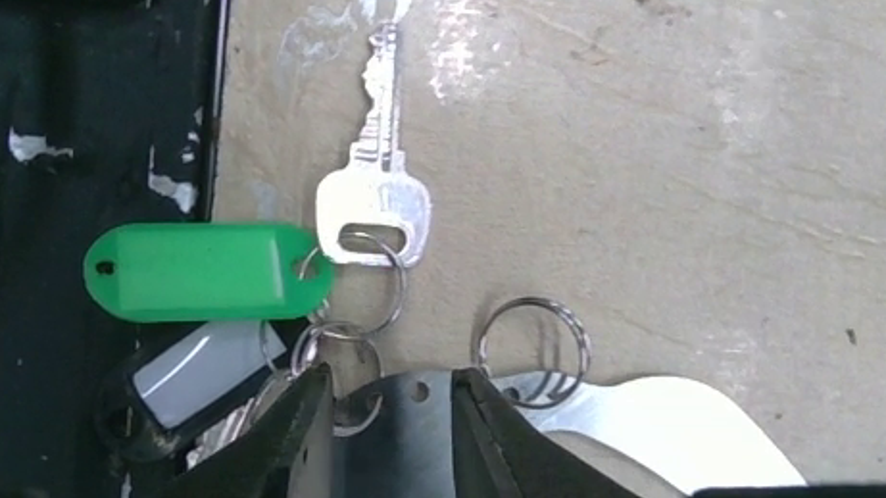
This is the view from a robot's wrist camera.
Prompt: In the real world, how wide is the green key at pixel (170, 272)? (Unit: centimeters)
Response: Approximately 1.9cm

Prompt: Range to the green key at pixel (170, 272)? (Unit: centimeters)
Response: Approximately 16.2cm

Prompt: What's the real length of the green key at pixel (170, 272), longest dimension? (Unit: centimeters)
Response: Approximately 4.9cm

